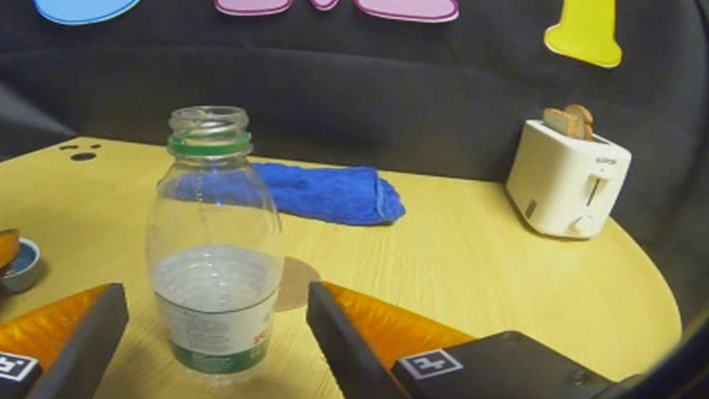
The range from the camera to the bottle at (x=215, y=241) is 14.1 cm.
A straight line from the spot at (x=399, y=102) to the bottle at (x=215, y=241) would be 50.9 cm long.
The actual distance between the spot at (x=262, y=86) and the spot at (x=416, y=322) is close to 54.5 cm.
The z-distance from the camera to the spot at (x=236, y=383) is 21.2 cm.
